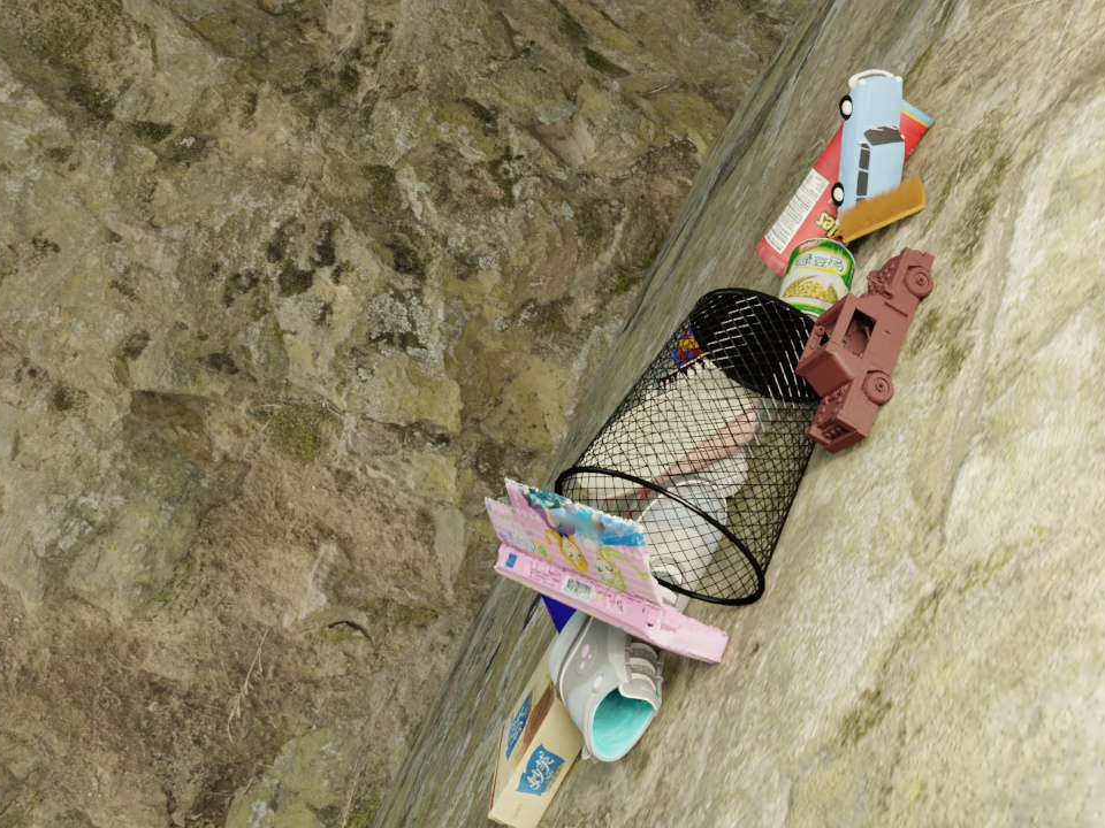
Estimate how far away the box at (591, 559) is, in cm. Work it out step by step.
Opposite edges: (493, 527), (726, 633)
Physical size parallel to the image plane ~ 21.1 cm
Size in pixels = sqrt((726 - 493)**2 + (633 - 527)**2) = 256 px
Focal length ~ 1060 px
Depth = focal length * physical size / size in pixels = 1060 * 21.1 / 256 = 87.4 cm
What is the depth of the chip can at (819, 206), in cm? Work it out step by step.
Opposite edges: (758, 255), (911, 104)
Physical size parallel to the image plane ~ 22.8 cm
Size in pixels = sqrt((911 - 758)**2 + (255 - 104)**2) = 215 px
Depth = focal length * physical size / size in pixels = 1060 * 22.8 / 215 = 112.4 cm
